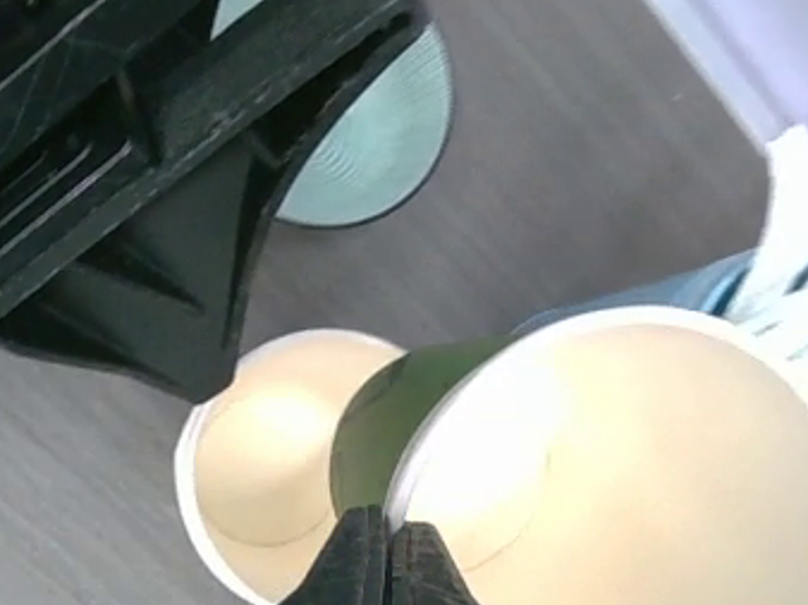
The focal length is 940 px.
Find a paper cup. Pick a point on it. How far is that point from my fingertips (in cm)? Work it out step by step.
Where the fingertips would meet: at (387, 537), depth ≈ 14.9 cm
Paper cup: at (254, 448), depth ≈ 28.0 cm
Forward = object depth − fingertip depth = 28.0 − 14.9 = 13.1 cm
Right of the fingertips ≈ -4.2 cm
Down from the fingertips ≈ -1.1 cm
Distance = √(forward² + right² + down²) = √(13.1² + (-4.2)² + (-1.1)²) = 13.8 cm
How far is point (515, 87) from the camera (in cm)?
44.2
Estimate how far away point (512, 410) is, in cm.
22.6
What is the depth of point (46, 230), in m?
0.159
